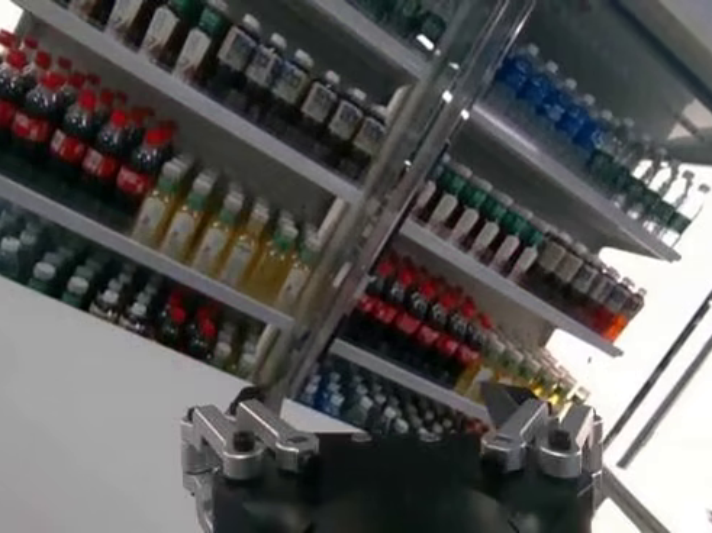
Comparing point (22, 22) and point (58, 128), the smaller distance from the camera belongs to point (58, 128).
Point (640, 177) has a depth from the camera of 4.7 ft.
The vector from point (105, 74) to point (22, 22) has a length of 0.8 ft.
Relative to the camera, point (105, 74) sits at a depth of 4.2 ft.
The camera sees point (261, 158) at a depth of 4.7 ft.
In terms of distance to the camera, between point (448, 190) and point (472, 84) the larger belongs to point (448, 190).
